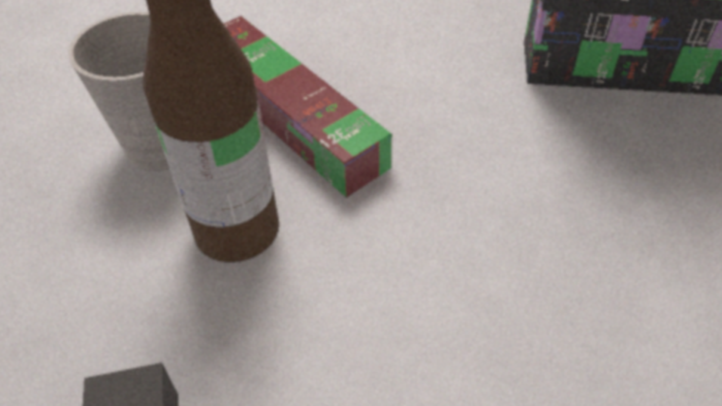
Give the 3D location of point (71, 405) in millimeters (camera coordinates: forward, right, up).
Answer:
(412, -167, -117)

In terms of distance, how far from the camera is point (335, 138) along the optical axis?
494 millimetres

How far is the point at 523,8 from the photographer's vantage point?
658 mm

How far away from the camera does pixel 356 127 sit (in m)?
0.500

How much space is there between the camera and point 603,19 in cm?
52.7

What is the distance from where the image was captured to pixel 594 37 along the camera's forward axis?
21.28 inches

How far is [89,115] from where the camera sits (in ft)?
1.871

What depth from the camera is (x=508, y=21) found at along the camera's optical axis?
64.4 centimetres

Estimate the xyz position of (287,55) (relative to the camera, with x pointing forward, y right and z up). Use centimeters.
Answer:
(55.6, -5.9, 11.9)

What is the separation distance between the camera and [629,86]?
1.882 ft

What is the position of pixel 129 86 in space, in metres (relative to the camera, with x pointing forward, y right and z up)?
(0.452, -0.150, 0.076)

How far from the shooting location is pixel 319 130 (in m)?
0.499
